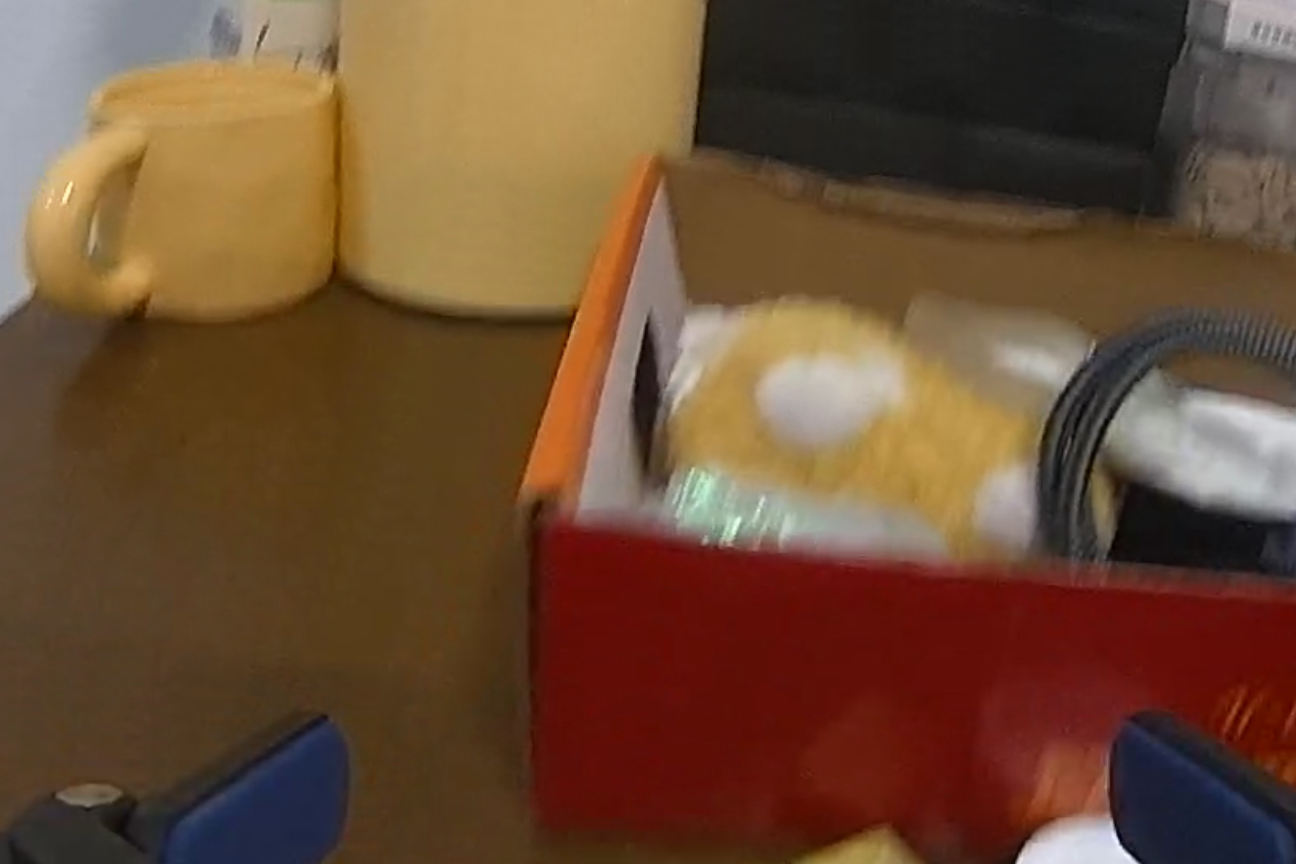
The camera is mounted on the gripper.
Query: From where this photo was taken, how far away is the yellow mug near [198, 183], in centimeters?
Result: Roughly 38 cm
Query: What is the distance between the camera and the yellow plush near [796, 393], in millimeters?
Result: Roughly 241 mm
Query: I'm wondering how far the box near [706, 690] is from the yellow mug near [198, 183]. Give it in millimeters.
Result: Roughly 288 mm
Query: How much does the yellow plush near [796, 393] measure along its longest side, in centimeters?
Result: Roughly 8 cm
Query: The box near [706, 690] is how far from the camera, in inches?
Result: Roughly 8 in
